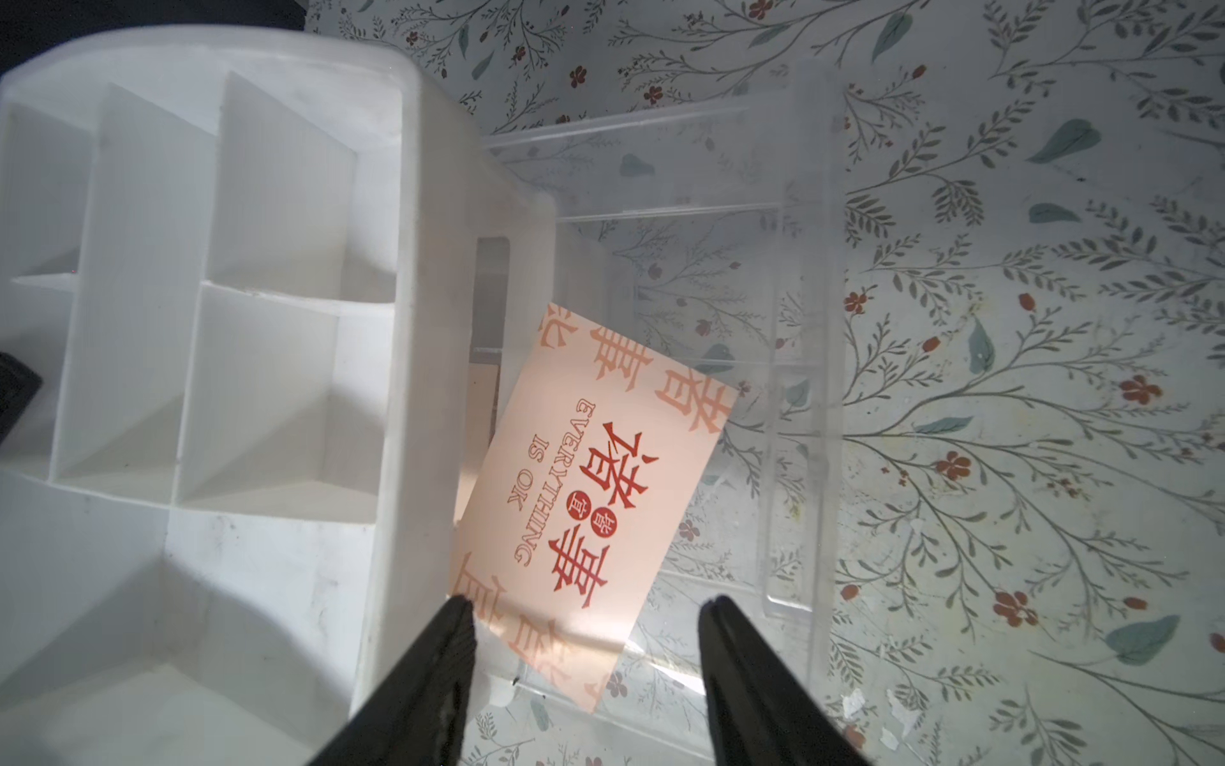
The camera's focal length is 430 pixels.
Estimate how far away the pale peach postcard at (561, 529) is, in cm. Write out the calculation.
Real size ≈ 13.8 cm
Edges: (509, 646), (644, 347)
Size in pixels = sqrt((644 - 509)^2 + (646 - 347)^2) = 328 px
Depth = focal length * real size / size in pixels = 430 * 13.8 / 328 = 18.1 cm
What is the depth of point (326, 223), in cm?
16.8
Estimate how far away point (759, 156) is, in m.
0.31
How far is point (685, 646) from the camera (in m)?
0.30
